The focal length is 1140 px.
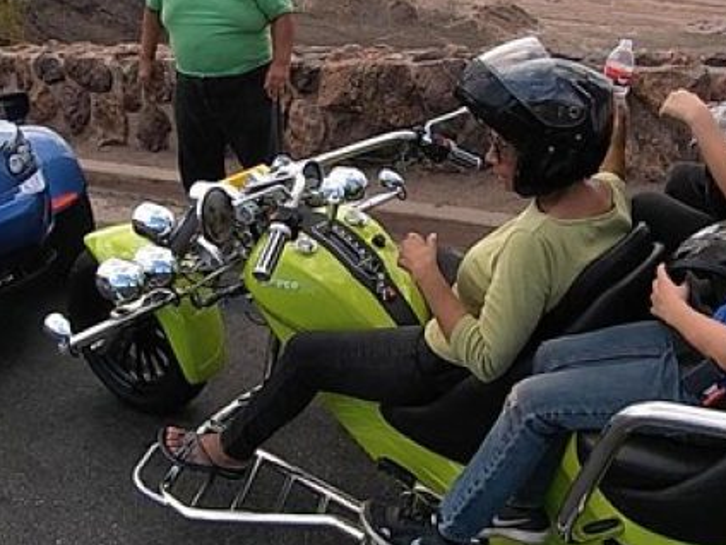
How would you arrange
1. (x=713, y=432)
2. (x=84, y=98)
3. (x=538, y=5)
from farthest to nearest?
(x=538, y=5) → (x=84, y=98) → (x=713, y=432)

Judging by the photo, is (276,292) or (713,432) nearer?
(713,432)

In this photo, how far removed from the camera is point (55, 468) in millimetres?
3767

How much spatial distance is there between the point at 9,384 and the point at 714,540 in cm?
295

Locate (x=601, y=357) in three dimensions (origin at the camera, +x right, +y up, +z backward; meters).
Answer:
(0.52, -0.18, -2.45)

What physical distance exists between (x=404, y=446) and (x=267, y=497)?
701 millimetres

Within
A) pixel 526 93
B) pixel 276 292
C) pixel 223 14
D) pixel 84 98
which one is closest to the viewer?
pixel 526 93

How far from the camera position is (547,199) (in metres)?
2.58

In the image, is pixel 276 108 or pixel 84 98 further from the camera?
pixel 84 98

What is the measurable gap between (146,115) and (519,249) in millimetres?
5303

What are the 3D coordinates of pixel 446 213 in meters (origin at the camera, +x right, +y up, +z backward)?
(0.42, 0.30, -5.71)

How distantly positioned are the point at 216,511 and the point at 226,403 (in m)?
1.00

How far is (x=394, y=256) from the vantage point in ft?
10.8

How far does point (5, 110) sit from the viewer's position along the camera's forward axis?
16.0ft

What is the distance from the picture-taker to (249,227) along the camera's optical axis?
2.97 meters

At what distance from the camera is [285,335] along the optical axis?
3.19 meters

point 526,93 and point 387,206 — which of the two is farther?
point 387,206

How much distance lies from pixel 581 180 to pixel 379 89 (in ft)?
13.4

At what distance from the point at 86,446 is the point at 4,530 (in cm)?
50

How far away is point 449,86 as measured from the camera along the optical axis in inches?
251

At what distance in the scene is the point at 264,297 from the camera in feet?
10.2

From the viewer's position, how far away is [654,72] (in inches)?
232

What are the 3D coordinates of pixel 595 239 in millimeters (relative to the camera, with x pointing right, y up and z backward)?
(533, 77, -2584)
